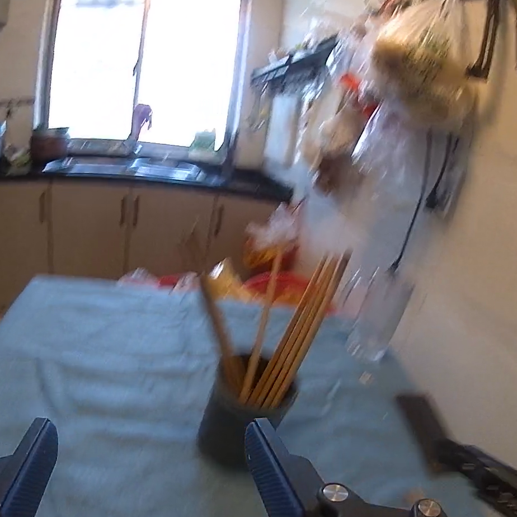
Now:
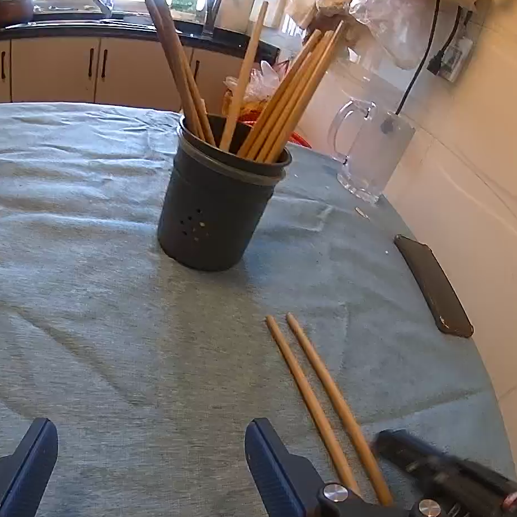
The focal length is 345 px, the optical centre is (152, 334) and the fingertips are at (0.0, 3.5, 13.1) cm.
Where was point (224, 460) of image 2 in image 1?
out of view
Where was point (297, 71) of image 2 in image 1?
[305, 305]
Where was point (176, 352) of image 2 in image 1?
out of view
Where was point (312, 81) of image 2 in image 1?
[319, 314]
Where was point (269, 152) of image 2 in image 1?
[281, 383]
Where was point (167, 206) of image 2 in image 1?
[204, 426]
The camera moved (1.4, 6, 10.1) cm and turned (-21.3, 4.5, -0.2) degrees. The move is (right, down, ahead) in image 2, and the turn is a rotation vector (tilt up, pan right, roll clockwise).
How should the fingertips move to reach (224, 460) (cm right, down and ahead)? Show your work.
Match in image 1: out of view, so can't triangulate
Estimated depth ≈ 17.9 cm
Right of the camera ≈ 4.0 cm
Down from the camera ≈ 7.0 cm
Offset = (right, down, depth) - fingertips = (4.0, 7.0, 17.9) - (0.0, 3.5, 13.1) = (4.0, 3.5, 4.8) cm
If I closed now, would that point be between the fingertips? no
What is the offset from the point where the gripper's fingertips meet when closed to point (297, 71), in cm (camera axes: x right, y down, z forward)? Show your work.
Match in image 1: (305, 305)
Lens distortion: too large to triangulate
Estimated depth ≈ 18.9 cm
Right of the camera ≈ 11.1 cm
Down from the camera ≈ -20.1 cm
Offset = (right, down, depth) - fingertips = (11.1, -20.1, 18.9) - (0.0, 3.5, 13.1) = (11.1, -23.6, 5.8) cm
If I closed now, would that point be between the fingertips? no
